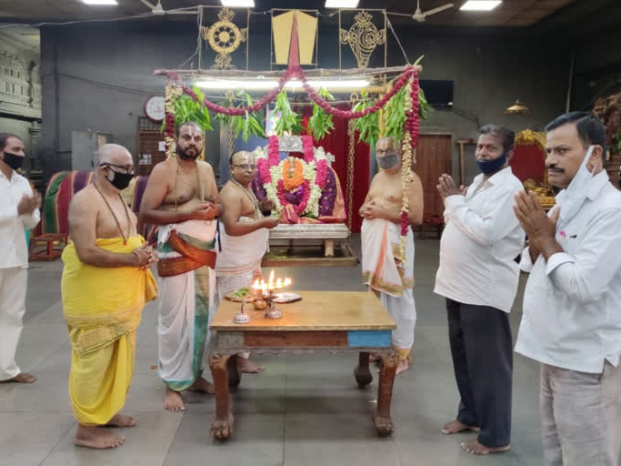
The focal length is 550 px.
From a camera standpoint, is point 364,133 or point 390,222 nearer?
point 390,222

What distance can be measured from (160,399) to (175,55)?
31.1ft

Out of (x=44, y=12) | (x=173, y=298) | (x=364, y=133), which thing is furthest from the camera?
(x=44, y=12)

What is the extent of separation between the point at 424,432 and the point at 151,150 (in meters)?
9.71

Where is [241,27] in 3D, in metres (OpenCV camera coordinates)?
(-1.42, -4.20, 11.24)

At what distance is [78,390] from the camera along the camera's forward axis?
3075mm

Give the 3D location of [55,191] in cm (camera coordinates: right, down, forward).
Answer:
(-445, -72, 953)

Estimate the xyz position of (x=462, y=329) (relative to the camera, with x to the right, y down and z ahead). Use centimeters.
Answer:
(86, 54, 312)

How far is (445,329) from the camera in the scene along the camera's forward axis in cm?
555

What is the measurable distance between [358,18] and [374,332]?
3.19m

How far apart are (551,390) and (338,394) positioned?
1966 mm

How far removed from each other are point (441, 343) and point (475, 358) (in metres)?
2.13

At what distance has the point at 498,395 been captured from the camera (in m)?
3.00

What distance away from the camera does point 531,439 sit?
3.28 metres

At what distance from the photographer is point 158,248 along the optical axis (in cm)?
382

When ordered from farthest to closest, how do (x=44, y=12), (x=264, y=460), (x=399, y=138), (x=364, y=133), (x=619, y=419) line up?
(x=44, y=12)
(x=364, y=133)
(x=399, y=138)
(x=264, y=460)
(x=619, y=419)

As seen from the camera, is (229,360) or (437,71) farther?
(437,71)

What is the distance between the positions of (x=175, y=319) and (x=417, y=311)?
3.23m

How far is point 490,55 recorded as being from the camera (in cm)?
1239

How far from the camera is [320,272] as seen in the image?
27.3 ft

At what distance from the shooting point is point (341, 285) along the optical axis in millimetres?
7412

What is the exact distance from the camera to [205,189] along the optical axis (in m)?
3.90

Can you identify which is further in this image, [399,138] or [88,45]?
[88,45]
